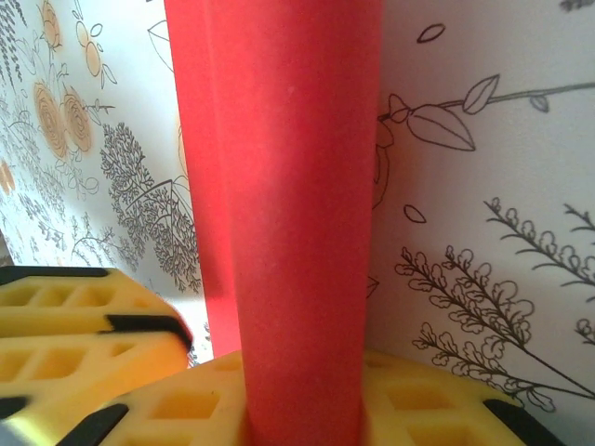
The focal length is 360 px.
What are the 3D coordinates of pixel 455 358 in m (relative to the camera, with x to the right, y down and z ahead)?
(0.030, 0.027, 0.071)

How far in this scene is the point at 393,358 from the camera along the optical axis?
3.14 inches

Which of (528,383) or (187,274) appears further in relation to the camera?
(187,274)

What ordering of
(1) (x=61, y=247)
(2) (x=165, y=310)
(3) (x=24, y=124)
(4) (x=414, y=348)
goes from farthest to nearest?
(1) (x=61, y=247) > (3) (x=24, y=124) > (2) (x=165, y=310) > (4) (x=414, y=348)

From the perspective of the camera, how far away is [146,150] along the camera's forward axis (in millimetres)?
129

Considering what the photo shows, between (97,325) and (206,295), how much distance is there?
3.5 cm

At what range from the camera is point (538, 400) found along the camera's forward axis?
6.2 centimetres

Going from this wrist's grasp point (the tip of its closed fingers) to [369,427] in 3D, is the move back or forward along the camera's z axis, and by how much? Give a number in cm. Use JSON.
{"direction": "back", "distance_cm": 3.5}

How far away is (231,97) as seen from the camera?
0.143ft

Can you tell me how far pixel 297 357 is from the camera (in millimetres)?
54

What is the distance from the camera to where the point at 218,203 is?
4.08 inches

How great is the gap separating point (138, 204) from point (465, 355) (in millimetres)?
130

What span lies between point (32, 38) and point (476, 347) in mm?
223

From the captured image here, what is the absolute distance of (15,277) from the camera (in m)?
0.121

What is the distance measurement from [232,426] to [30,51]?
210 millimetres

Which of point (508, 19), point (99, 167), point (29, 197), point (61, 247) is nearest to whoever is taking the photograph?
point (508, 19)

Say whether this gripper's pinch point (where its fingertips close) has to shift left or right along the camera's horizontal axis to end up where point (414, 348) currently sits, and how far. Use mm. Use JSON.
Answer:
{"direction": "right", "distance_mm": 23}

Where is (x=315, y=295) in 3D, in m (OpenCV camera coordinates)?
(0.002, 0.010, 0.050)

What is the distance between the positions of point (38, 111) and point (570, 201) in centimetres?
24.6

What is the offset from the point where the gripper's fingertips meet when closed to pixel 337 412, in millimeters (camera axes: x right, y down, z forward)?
(5, -5, -34)

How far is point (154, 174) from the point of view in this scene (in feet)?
0.429

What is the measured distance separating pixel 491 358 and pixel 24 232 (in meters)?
0.424

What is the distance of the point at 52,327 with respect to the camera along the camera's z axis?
10.7cm

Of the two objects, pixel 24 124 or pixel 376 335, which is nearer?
pixel 376 335

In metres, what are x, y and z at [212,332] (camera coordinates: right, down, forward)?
(-0.033, 0.041, 0.136)

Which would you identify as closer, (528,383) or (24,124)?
(528,383)

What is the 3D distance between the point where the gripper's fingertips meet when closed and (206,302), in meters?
0.052
